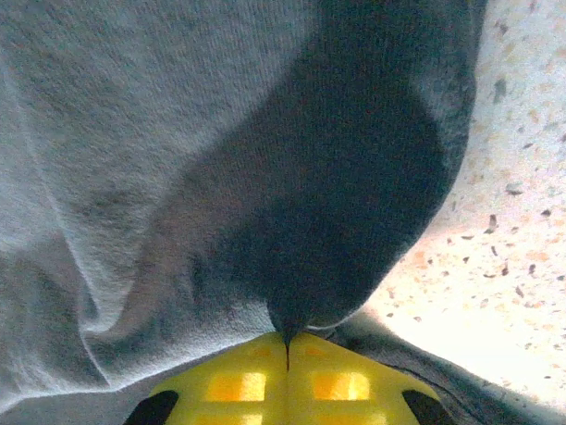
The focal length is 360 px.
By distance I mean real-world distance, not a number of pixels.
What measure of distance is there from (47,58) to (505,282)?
14.6 centimetres

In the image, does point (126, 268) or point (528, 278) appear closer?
point (528, 278)

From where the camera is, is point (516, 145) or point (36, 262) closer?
point (516, 145)

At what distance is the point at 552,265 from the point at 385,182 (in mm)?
50

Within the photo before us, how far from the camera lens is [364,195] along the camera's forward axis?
0.104 metres

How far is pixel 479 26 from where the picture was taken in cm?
8.5

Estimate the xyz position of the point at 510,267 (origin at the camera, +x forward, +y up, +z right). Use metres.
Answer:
(0.100, -0.015, 0.064)

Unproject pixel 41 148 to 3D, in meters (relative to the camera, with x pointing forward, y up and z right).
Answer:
(0.110, 0.019, -0.074)

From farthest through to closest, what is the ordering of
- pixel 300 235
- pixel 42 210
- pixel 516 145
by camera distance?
pixel 42 210 → pixel 300 235 → pixel 516 145

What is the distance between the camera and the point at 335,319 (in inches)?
4.39

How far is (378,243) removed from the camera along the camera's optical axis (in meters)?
0.105

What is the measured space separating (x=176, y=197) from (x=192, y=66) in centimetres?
4.0

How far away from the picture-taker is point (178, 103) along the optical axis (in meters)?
0.106

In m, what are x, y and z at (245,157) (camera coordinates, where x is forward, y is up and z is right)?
(0.109, 0.016, -0.011)

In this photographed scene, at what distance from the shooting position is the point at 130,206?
11.7cm

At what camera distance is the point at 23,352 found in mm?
150

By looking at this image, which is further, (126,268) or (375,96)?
(126,268)

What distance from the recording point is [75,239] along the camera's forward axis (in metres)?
0.117

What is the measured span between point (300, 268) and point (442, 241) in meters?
0.043

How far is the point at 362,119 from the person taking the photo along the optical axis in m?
0.099

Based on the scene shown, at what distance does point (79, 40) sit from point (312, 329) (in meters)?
0.110

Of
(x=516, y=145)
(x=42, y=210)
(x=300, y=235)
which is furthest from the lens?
(x=42, y=210)

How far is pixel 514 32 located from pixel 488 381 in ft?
0.326
